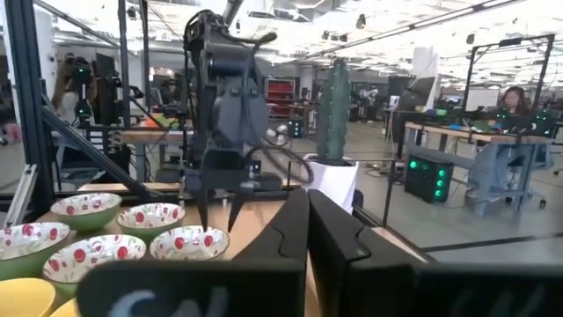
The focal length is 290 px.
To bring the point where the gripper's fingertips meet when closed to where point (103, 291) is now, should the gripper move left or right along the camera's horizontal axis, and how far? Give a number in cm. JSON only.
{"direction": "left", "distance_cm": 3.3}

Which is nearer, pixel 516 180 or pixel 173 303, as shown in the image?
pixel 173 303

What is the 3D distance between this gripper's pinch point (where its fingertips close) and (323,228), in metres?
0.031

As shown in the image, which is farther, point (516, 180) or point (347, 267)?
point (516, 180)

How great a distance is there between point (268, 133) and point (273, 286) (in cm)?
37.1

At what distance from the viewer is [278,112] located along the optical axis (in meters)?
4.830

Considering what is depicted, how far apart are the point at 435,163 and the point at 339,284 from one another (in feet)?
12.172

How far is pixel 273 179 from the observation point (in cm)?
45.4

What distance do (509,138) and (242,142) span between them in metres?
3.319

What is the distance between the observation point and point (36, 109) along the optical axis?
0.679 m

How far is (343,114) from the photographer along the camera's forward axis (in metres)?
0.683

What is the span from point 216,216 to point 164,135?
167.3 cm

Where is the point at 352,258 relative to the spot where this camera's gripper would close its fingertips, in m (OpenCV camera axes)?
(0.004, 0.002, -0.050)

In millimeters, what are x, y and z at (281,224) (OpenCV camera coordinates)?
(0, 17, 75)

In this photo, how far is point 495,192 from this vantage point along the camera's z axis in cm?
314.4

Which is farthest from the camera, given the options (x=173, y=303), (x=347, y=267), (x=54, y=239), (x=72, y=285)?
(x=54, y=239)

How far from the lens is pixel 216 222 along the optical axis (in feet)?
2.221

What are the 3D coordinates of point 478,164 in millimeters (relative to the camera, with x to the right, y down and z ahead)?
(2227, 69, 3186)

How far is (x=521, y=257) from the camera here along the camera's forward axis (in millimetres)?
2189

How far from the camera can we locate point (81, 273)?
1.425 feet

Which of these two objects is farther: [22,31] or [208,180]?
[22,31]

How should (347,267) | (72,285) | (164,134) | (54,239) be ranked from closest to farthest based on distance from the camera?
(347,267) → (72,285) → (54,239) → (164,134)

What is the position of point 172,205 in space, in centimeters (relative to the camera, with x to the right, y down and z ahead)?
(-24.3, 10.8, 64.9)

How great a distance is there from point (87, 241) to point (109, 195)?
25.1 centimetres

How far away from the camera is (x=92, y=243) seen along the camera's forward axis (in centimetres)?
46.9

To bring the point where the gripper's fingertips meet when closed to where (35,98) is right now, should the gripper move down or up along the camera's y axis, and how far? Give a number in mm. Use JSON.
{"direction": "up", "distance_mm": 160}

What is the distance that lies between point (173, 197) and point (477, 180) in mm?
3505
